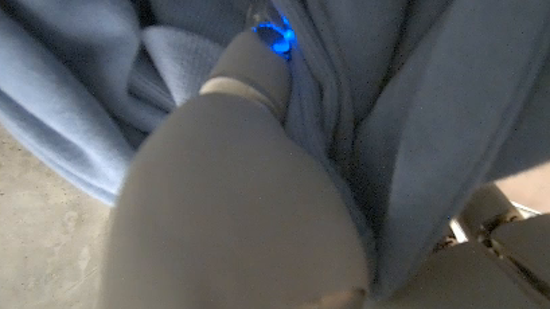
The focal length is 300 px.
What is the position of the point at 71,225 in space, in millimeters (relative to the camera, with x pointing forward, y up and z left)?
(964, -193, 565)

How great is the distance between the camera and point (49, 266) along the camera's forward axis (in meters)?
0.96

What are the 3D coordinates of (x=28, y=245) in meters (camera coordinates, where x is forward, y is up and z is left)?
(0.917, -0.230, 0.641)

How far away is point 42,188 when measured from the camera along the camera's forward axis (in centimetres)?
90.2

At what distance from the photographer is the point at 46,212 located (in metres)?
0.92

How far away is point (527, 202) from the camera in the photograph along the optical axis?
374 millimetres

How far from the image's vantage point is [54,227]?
94.0 centimetres

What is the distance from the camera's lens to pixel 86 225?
98.5cm

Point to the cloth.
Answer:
(444, 83)

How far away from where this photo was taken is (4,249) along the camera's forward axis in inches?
35.00

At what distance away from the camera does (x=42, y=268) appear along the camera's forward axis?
3.127ft

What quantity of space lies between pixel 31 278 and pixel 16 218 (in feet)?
0.58
